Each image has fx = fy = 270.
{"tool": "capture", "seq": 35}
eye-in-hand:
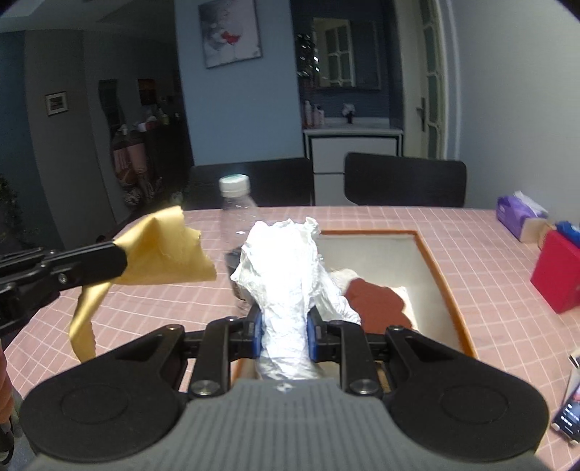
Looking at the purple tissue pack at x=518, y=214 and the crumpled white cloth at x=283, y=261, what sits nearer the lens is the crumpled white cloth.
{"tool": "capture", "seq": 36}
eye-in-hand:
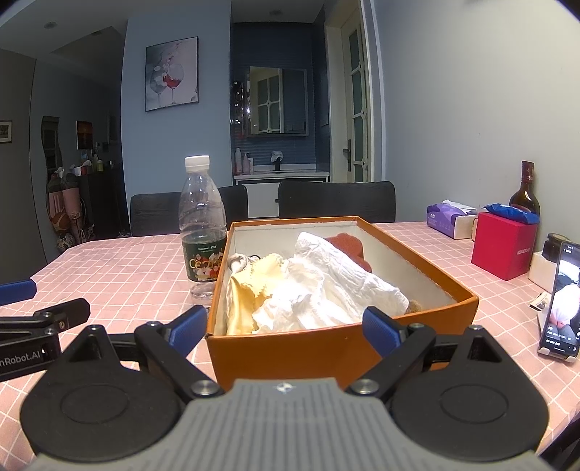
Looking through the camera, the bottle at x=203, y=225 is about thirty-three centimetres away.
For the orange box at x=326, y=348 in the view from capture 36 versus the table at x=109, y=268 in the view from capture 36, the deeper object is the table.
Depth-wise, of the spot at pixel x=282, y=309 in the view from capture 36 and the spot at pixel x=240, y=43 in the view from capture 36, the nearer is the spot at pixel x=282, y=309 in the view from capture 36.
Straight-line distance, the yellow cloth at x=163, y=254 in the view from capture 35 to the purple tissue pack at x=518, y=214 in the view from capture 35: seventy-eight centimetres.
